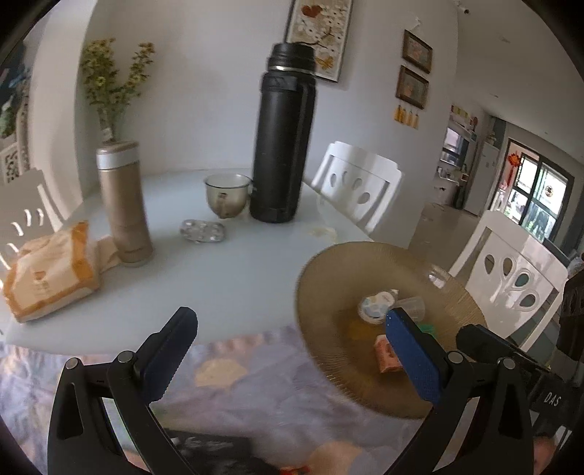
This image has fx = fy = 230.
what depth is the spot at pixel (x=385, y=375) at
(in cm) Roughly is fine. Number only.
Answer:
22
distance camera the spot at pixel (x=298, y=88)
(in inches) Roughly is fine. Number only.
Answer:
13
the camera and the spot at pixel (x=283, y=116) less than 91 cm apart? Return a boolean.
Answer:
true
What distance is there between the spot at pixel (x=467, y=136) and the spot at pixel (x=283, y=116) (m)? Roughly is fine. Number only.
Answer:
4.73
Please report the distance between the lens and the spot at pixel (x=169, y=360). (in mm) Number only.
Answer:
73
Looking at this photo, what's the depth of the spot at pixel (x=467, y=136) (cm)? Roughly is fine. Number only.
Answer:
298
